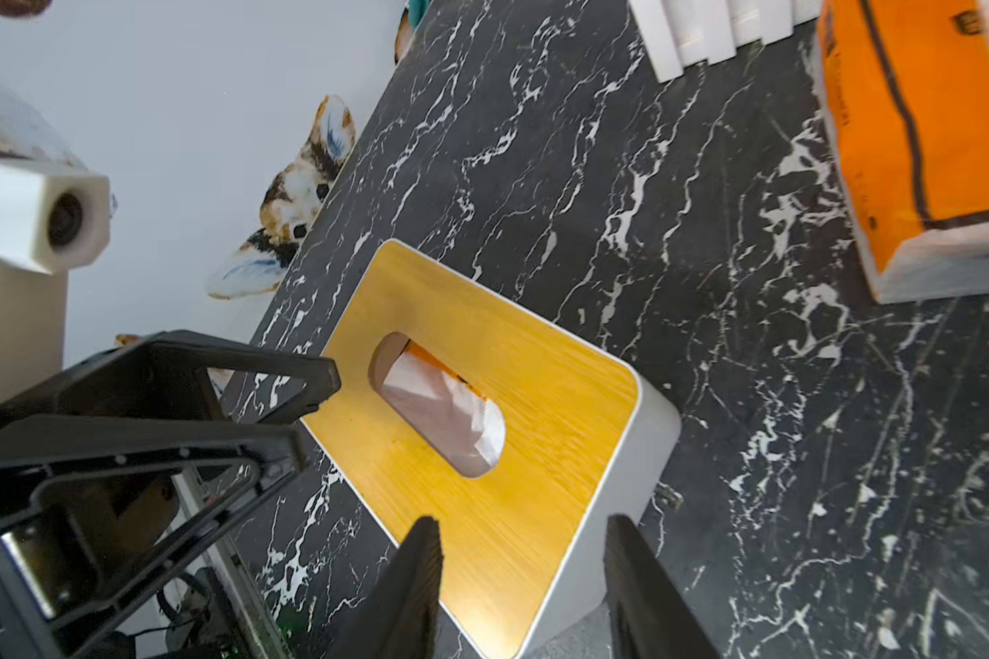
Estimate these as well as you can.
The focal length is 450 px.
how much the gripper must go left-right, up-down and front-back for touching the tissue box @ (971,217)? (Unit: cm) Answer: right: 16.7 cm, up: 3.3 cm, forward: 10.0 cm
